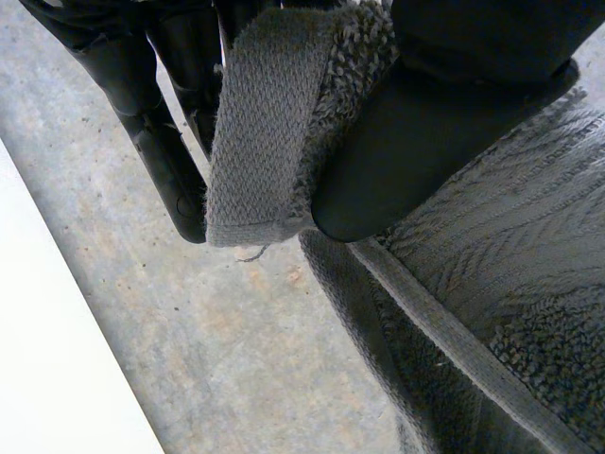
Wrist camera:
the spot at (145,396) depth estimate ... 0.597 m.
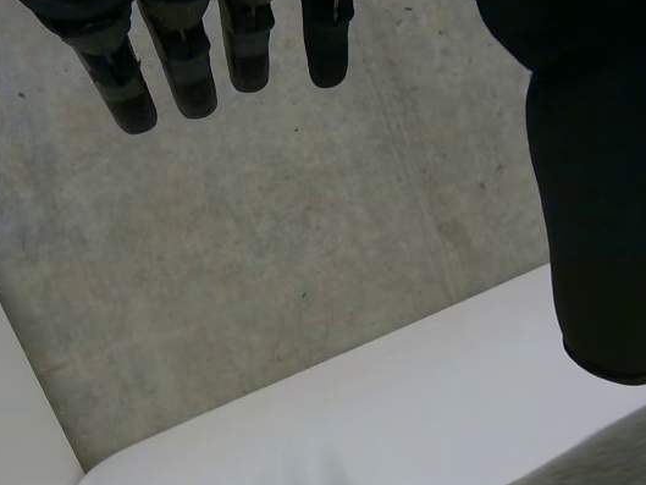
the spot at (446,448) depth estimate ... 0.380 m.
